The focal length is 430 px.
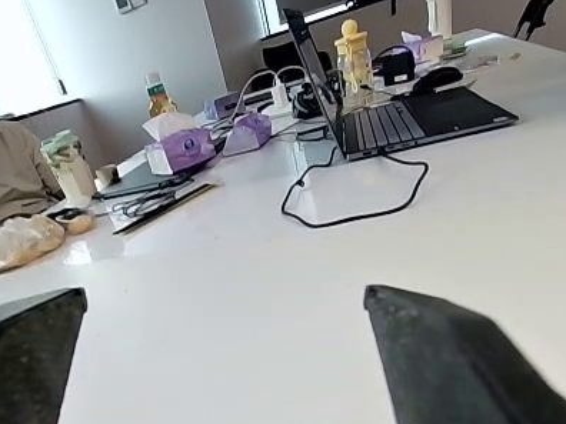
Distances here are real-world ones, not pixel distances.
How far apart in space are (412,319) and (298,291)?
1.018 ft

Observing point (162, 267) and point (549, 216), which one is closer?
point (549, 216)

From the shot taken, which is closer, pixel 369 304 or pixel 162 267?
pixel 369 304

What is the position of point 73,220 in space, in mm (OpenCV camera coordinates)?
(-369, 14, 737)

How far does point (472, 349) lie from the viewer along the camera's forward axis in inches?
2.60

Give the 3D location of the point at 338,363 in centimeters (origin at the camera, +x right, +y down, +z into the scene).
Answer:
(3.7, 10.3, 28.8)

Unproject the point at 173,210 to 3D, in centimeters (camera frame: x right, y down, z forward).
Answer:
(-18.6, -0.3, 72.6)

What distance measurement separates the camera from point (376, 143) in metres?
0.74

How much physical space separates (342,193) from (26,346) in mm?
541

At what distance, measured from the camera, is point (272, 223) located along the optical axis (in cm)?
55.9

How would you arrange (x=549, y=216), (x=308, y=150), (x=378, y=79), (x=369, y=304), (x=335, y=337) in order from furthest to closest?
(x=378, y=79) > (x=308, y=150) > (x=549, y=216) > (x=335, y=337) > (x=369, y=304)

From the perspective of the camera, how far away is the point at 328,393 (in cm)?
26.4

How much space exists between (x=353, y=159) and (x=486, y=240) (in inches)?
13.61

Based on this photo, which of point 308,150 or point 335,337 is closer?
point 335,337

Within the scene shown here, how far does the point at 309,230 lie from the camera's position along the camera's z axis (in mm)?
511

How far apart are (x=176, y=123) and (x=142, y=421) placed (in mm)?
746

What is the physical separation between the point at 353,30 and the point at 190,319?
851mm

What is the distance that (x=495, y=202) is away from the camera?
46.7 centimetres

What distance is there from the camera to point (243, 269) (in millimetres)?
455

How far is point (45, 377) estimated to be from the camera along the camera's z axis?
7.6 centimetres

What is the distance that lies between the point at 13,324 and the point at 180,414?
0.771ft

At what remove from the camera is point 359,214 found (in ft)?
1.69

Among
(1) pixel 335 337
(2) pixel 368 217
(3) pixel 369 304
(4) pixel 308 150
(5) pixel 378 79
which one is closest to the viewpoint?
(3) pixel 369 304
